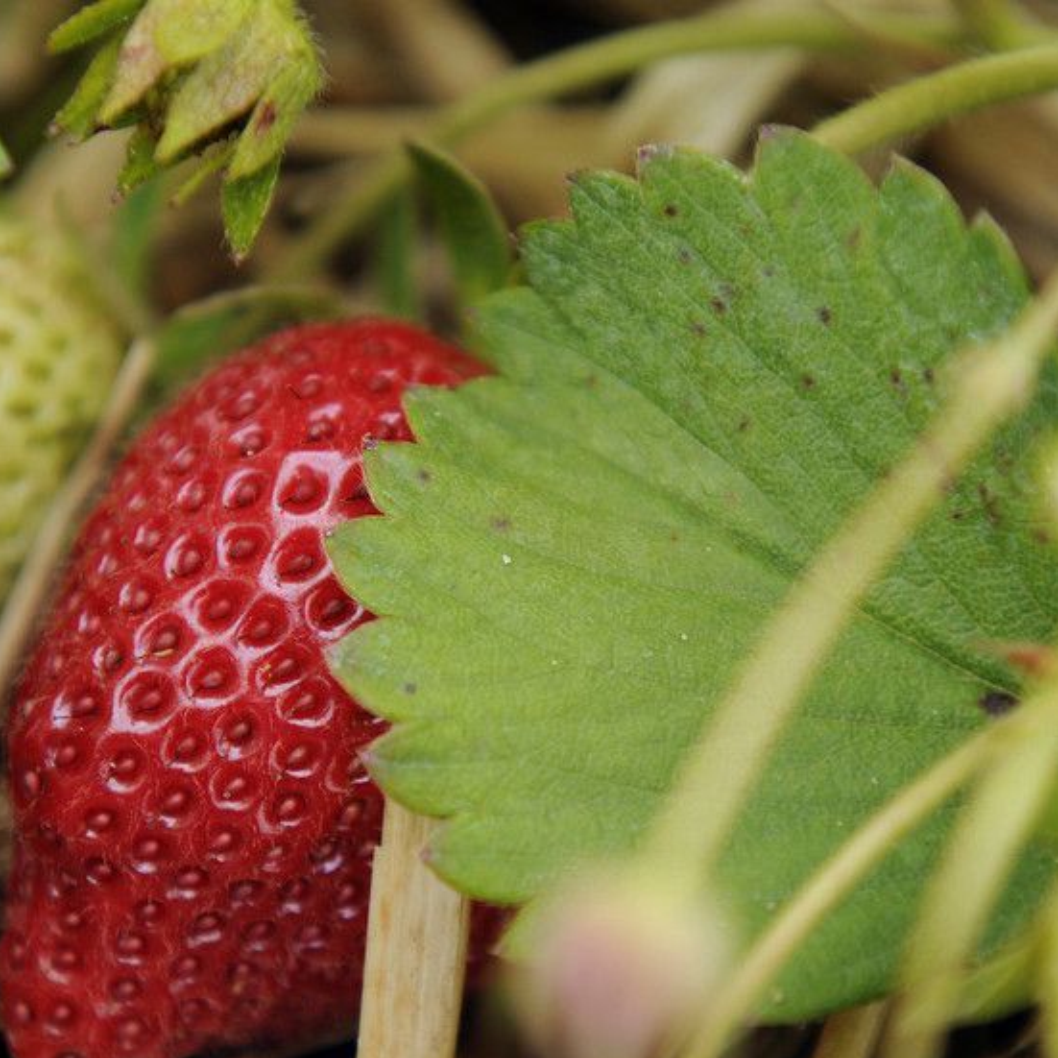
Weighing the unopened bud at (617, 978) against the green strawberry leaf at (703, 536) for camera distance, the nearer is the unopened bud.
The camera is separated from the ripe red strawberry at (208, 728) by 6 in.
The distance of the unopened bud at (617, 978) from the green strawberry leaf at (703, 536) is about 2 in.
